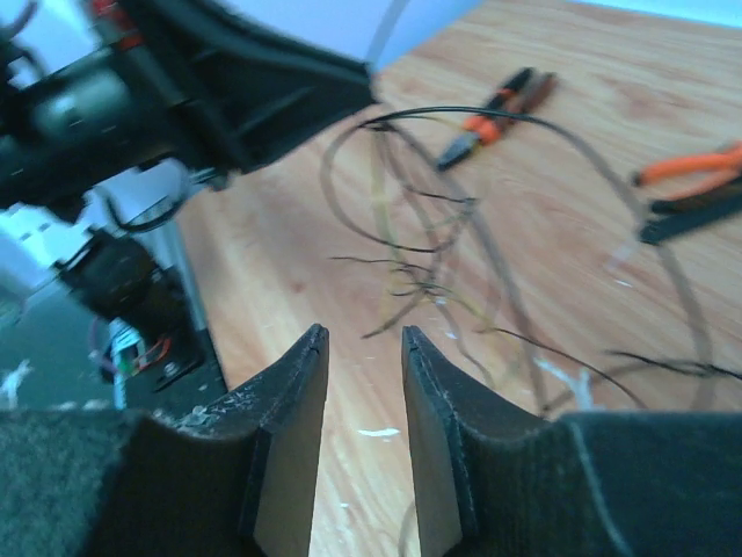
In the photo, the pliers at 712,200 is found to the right of the gripper.
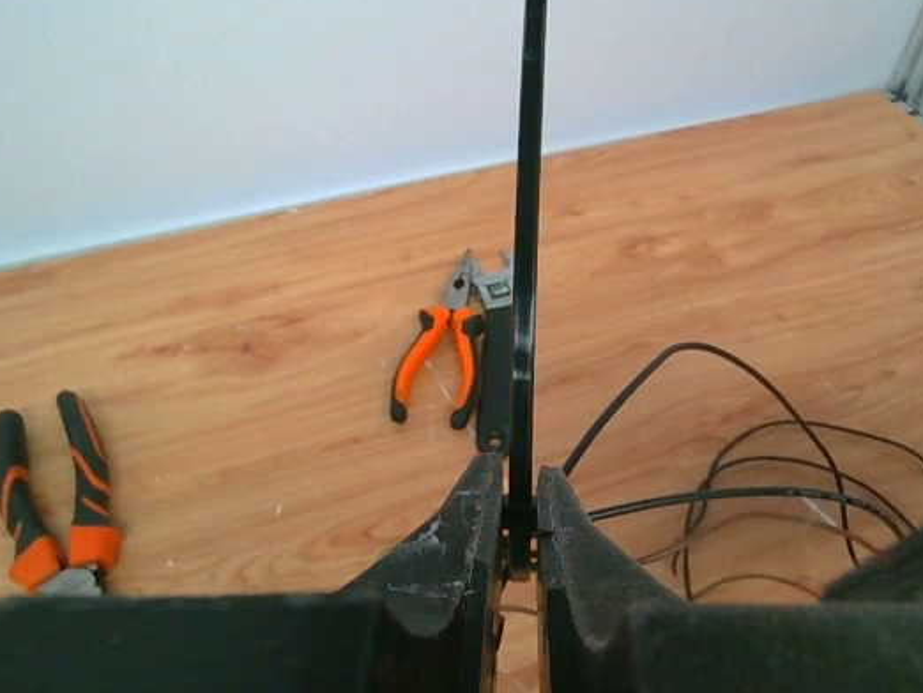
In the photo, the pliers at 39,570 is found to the left of the gripper.
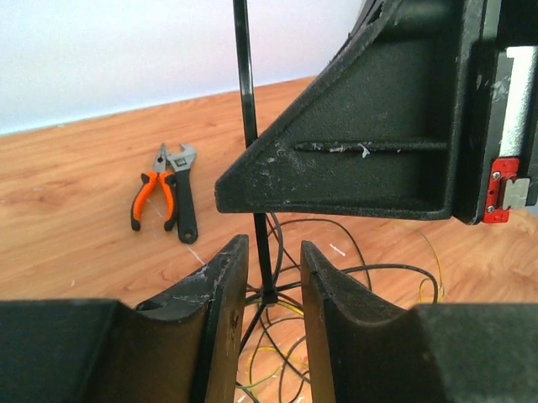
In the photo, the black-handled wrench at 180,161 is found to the left of the gripper.
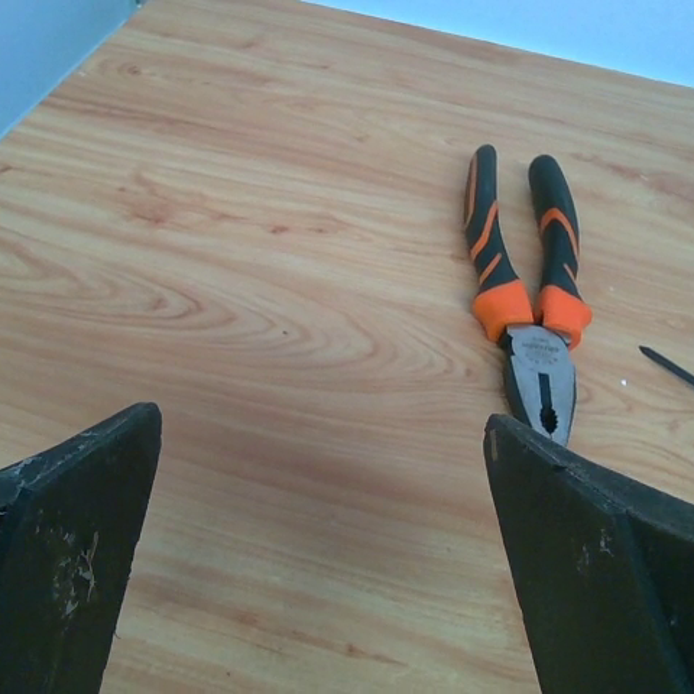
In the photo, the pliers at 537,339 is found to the right of the gripper.
